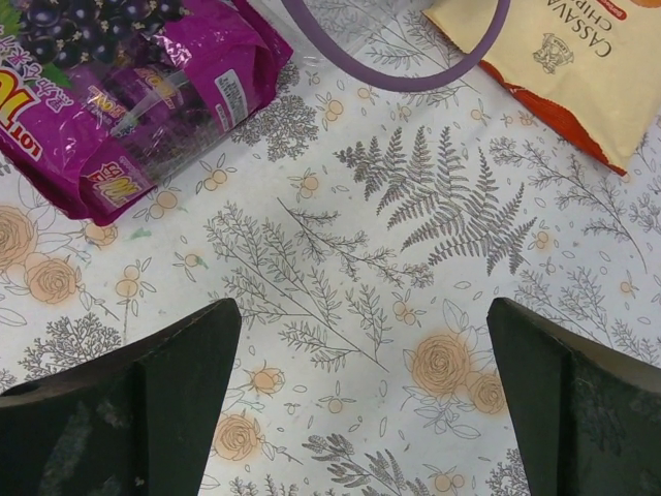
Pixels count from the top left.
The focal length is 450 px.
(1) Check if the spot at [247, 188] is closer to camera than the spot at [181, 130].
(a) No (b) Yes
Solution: a
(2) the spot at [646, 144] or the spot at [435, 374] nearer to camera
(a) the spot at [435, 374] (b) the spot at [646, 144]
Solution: a
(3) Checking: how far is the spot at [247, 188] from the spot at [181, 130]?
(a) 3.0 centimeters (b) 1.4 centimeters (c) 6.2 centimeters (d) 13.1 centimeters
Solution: c
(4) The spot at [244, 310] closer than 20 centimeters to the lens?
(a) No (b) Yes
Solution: a
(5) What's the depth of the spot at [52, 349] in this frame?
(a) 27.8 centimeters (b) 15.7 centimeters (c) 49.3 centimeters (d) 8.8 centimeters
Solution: a
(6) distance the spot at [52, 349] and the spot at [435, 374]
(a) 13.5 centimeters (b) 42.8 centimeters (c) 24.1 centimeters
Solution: c
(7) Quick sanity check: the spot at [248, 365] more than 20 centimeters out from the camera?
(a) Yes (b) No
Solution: a
